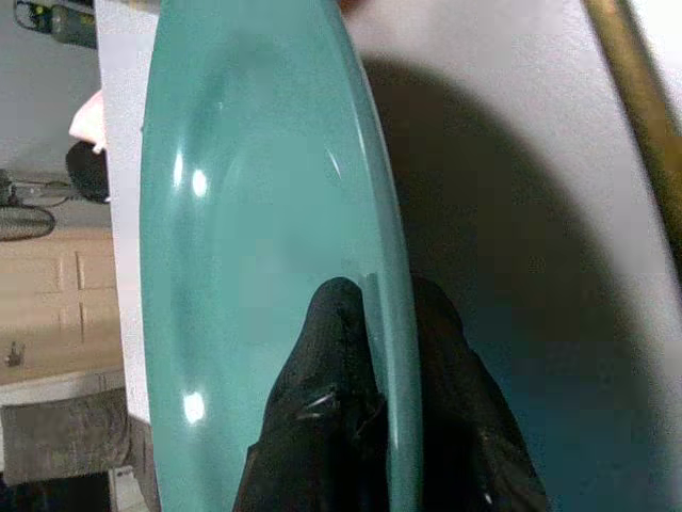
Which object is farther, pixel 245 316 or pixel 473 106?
pixel 245 316

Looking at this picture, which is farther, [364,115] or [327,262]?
[327,262]

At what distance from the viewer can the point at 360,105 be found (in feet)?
0.199

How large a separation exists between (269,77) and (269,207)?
41 mm

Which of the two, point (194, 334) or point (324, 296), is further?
point (194, 334)

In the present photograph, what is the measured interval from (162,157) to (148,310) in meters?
0.078

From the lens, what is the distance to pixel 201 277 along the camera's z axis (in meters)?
0.203

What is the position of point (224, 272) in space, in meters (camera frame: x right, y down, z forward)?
(-0.049, 0.008, 0.186)

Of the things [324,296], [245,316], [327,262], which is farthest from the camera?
[245,316]

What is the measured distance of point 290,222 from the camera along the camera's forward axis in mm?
132

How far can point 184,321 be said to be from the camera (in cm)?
21.0

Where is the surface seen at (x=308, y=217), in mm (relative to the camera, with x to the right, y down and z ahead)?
(-9, -10, 122)

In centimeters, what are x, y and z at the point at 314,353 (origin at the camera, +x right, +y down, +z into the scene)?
(-0.4, 1.6, 7.0)

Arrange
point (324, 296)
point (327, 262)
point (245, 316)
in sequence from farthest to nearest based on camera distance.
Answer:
point (245, 316), point (327, 262), point (324, 296)

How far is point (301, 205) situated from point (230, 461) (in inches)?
4.81

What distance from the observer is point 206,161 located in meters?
0.185

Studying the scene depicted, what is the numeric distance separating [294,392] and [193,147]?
0.486 ft

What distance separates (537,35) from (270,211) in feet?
0.295

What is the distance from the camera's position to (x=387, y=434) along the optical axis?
62mm

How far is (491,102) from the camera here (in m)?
0.099

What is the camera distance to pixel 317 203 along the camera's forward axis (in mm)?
117

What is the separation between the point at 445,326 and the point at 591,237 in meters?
0.036

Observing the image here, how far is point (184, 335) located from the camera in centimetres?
21.0
